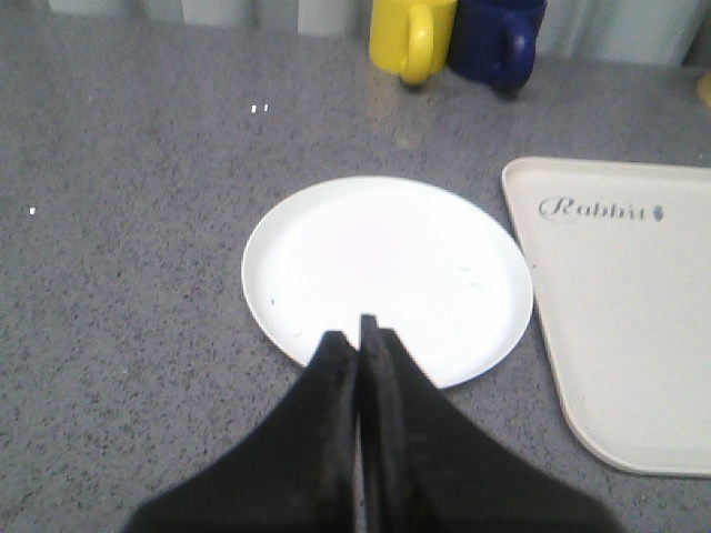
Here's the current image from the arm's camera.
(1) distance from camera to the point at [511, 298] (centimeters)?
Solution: roughly 34.8cm
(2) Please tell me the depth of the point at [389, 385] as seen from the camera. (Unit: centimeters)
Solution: roughly 8.9cm
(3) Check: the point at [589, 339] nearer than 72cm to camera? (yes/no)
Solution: yes
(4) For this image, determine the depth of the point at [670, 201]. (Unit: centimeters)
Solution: roughly 43.8cm
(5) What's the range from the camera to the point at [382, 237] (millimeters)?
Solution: roughly 393mm
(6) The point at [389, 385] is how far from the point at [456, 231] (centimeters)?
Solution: roughly 31.4cm
